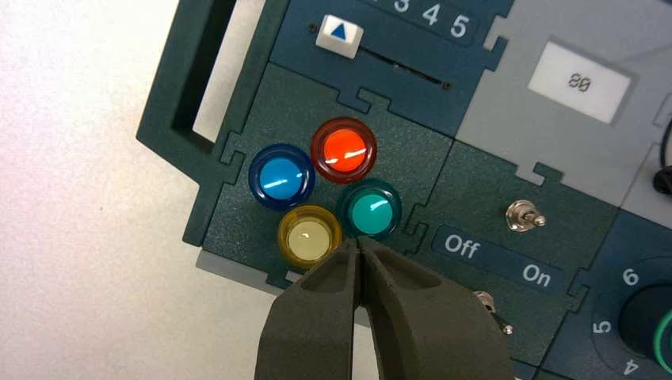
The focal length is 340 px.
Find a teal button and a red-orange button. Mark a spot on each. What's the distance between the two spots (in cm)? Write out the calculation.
Teal button: at (372, 209), depth ≈ 16.8 cm
Red-orange button: at (344, 150), depth ≈ 16.4 cm
Offset in the image plane ≈ 3.1 cm
Depth offset = 16.8 − 16.4 = 0.4 cm
Straight-line distance = √(offset in the image plane² + depth offset²) = √(3.1² + 0.4²) = 3.1 cm
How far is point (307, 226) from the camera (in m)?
0.168
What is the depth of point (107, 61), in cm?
24.1
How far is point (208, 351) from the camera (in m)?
0.277
